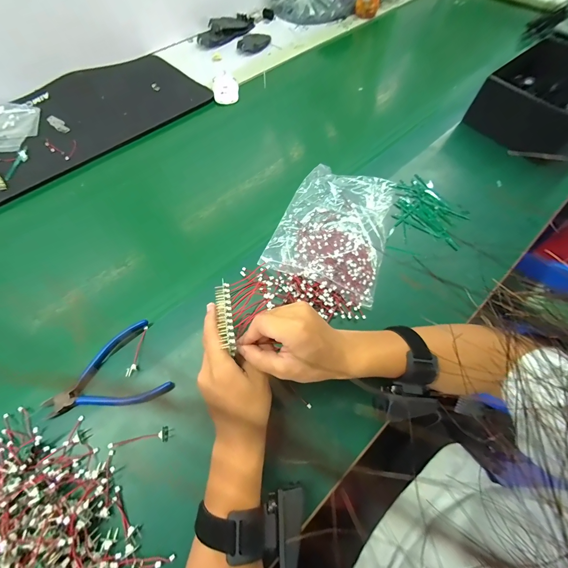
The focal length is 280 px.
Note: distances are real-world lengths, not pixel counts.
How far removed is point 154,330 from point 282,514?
264 millimetres

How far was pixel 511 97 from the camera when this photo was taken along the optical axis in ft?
1.668

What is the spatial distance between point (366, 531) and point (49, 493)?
42.8 cm

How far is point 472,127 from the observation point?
0.613m

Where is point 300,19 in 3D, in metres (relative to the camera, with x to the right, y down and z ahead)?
(0.049, -0.782, 0.815)

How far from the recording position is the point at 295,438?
12.75 inches

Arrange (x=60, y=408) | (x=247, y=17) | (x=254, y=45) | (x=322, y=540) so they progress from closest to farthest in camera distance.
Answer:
(x=60, y=408) → (x=322, y=540) → (x=254, y=45) → (x=247, y=17)

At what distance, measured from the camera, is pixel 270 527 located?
10.17 inches

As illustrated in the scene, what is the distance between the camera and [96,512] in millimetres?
285

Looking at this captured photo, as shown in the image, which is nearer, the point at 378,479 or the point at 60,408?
the point at 60,408

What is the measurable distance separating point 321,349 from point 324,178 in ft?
1.106

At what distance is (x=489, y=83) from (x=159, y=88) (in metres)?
0.710

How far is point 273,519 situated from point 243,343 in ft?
0.546

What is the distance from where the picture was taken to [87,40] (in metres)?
0.777

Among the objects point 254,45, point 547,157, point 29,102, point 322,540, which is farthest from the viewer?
point 254,45

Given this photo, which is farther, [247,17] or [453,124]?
[247,17]

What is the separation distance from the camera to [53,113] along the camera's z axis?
617mm

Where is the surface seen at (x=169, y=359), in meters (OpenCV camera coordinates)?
(-0.150, 0.099, 0.360)

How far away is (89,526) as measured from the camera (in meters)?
0.278

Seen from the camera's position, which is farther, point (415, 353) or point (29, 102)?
point (29, 102)

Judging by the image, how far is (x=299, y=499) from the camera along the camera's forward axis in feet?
0.902

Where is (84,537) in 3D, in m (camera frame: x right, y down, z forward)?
(-0.197, 0.250, 0.271)

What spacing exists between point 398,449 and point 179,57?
105.4cm
